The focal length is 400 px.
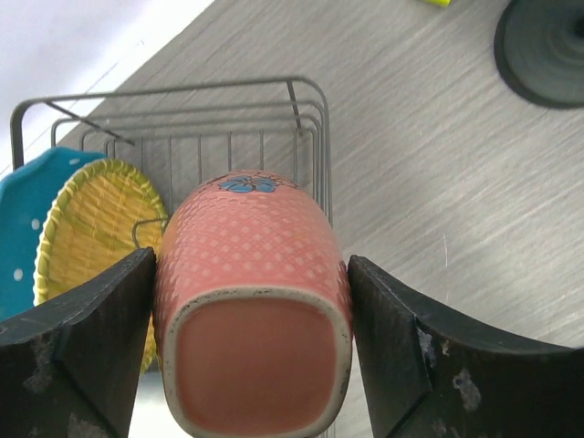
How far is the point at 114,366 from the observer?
0.328 ft

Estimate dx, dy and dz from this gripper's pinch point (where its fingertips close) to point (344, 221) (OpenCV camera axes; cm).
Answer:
(6.3, -1.5, 21.8)

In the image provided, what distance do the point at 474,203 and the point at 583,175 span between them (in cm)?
8.3

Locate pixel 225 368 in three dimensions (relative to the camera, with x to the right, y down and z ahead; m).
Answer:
(-0.021, 0.047, 0.124)

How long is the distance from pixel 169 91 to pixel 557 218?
34.8cm

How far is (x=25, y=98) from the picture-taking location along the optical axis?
36.7 centimetres

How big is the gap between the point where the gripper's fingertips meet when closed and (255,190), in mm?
32

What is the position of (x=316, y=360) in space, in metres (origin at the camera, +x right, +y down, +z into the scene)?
(0.007, 0.045, 0.127)

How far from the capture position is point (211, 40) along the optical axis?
0.376 m

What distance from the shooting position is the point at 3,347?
0.190 ft

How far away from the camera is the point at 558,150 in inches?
13.18

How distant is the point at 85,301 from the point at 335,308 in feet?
0.240

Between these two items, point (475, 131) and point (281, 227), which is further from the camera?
point (475, 131)

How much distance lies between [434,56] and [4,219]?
34.9 cm

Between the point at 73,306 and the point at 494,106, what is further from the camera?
the point at 494,106

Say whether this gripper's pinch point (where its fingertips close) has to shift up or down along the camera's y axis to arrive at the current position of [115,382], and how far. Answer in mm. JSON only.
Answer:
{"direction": "down", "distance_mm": 26}

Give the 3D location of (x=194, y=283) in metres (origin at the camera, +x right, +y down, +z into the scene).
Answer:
(-0.032, 0.021, 0.125)

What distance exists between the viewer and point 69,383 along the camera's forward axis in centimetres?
7.6

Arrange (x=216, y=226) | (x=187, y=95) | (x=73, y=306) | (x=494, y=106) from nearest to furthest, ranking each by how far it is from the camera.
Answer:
(x=73, y=306)
(x=216, y=226)
(x=494, y=106)
(x=187, y=95)

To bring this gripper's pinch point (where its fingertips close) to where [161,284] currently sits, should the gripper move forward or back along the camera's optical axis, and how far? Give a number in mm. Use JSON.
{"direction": "back", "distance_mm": 18}

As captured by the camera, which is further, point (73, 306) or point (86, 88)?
point (86, 88)

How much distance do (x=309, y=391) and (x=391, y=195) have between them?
0.840 ft

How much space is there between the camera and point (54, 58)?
1.149 feet

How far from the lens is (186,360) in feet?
0.401

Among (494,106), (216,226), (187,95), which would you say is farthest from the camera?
(187,95)

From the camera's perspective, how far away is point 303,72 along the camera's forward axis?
36.5 centimetres

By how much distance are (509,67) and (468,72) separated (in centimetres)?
3.0
